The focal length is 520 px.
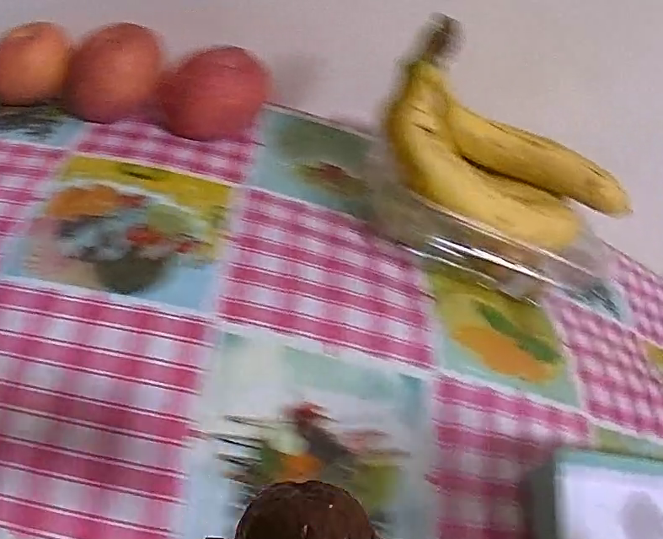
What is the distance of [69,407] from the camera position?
0.659ft

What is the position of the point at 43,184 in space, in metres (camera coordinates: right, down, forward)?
(-0.173, -0.063, 0.284)

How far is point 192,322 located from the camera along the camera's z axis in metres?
0.25

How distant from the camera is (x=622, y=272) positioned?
482 millimetres

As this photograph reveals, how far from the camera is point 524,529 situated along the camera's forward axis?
0.24m

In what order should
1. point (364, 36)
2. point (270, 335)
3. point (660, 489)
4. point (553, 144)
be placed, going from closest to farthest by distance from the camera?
point (270, 335), point (660, 489), point (553, 144), point (364, 36)

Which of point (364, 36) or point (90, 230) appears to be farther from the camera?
point (364, 36)

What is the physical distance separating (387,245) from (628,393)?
21.4 centimetres

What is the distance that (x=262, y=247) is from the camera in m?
0.30

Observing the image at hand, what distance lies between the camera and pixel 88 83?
325 millimetres

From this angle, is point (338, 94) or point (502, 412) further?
point (338, 94)

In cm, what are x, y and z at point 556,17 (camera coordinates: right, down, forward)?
(18.6, -22.5, 37.4)

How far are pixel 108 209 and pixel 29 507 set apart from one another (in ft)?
0.58

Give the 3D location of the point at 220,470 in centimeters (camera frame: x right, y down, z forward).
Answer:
(-4.8, 8.5, 20.7)

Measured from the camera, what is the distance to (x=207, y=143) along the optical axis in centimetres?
37.3

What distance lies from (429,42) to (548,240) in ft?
0.50

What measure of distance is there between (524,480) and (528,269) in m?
0.14

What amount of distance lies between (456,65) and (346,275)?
229 mm

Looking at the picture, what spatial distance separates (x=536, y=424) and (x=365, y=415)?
4.47 inches

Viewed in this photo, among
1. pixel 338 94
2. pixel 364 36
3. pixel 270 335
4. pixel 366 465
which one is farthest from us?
pixel 338 94

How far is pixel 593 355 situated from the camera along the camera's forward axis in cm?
36.0

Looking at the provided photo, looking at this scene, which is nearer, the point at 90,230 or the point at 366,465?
the point at 366,465

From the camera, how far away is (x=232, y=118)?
1.159 ft
